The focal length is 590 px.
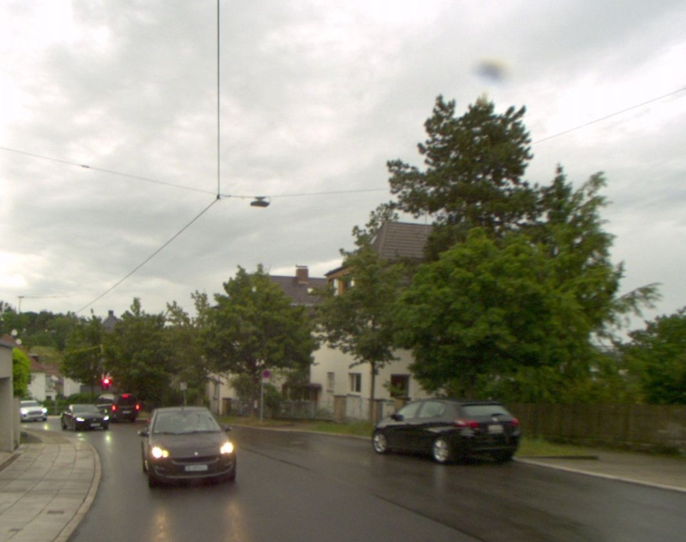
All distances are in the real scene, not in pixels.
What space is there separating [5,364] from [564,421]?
1645 cm

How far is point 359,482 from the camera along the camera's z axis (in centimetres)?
1079

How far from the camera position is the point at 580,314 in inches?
840

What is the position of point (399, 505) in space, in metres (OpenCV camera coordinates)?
(0.84, 3.47, 8.53)

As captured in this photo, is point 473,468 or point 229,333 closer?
point 473,468

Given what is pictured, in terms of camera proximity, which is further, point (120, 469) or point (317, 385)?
point (317, 385)

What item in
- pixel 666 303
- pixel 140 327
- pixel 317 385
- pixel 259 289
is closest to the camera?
pixel 666 303

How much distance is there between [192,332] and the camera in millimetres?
36051

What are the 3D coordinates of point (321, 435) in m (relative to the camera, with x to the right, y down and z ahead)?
(-0.93, 6.61, 23.31)

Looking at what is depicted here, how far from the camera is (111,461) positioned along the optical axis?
15133 mm

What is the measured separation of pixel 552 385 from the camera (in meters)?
21.3

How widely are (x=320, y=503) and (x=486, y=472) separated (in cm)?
521

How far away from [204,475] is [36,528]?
3.28m

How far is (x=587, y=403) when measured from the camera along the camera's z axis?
18072mm

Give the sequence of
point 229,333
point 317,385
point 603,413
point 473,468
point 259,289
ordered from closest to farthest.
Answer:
point 473,468 → point 603,413 → point 229,333 → point 259,289 → point 317,385

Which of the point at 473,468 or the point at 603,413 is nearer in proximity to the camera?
the point at 473,468

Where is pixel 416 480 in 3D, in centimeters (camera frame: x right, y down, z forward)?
(141, 407, 1133)

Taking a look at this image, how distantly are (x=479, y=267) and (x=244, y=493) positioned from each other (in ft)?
32.8

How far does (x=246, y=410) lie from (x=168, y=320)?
8249 mm

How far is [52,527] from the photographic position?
23.0ft

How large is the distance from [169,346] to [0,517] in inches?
1232

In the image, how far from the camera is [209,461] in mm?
9742

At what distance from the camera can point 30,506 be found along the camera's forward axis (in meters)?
8.18
